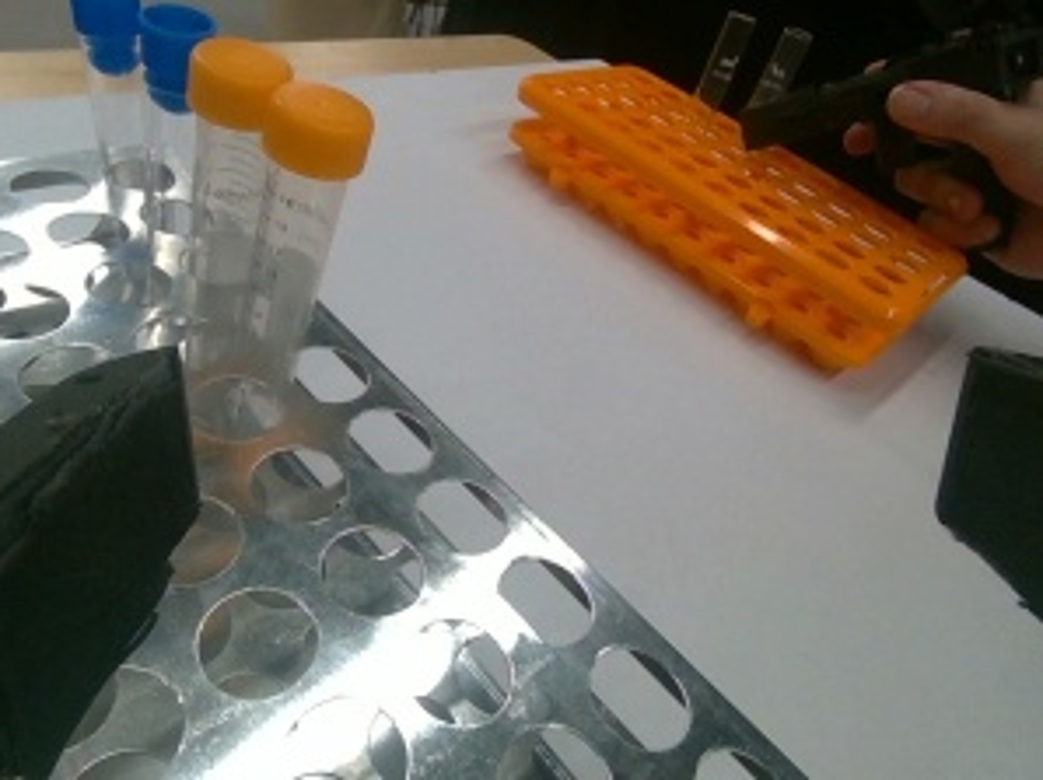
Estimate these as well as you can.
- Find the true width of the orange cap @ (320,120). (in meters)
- 0.020 meters.
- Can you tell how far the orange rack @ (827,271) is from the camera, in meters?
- 0.347 meters.
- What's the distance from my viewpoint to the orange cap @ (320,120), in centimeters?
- 14.4 centimeters.
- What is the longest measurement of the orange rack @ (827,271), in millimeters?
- 239 millimeters.
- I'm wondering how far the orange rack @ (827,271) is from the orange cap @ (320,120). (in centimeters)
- 27.7 centimeters.
